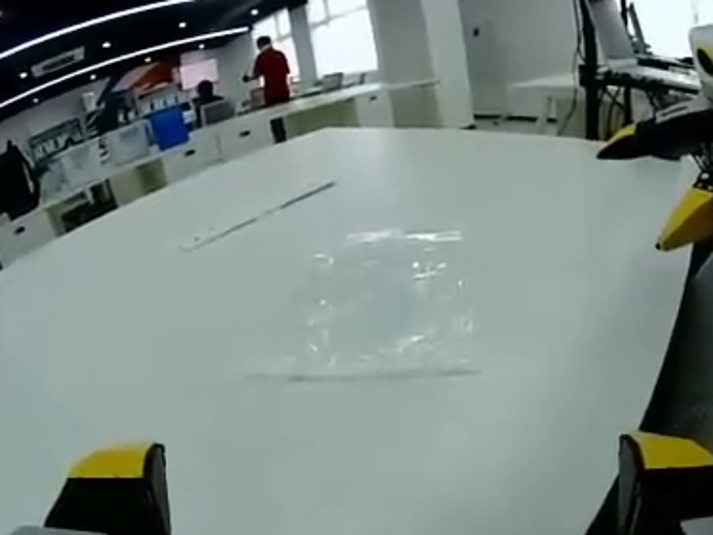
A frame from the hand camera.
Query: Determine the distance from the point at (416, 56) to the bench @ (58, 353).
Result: roughly 436.0 centimeters
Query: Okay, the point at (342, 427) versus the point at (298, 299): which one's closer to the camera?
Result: The point at (342, 427), I think.
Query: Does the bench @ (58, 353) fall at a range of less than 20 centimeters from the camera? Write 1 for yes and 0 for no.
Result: 0
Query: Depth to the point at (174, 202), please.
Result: Close to 89.1 centimeters.
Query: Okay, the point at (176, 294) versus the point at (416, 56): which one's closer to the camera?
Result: Pretty sure it's the point at (176, 294).
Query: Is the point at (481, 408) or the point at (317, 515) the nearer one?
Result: I'd say the point at (317, 515).
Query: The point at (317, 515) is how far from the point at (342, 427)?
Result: 6.5 centimeters or so.
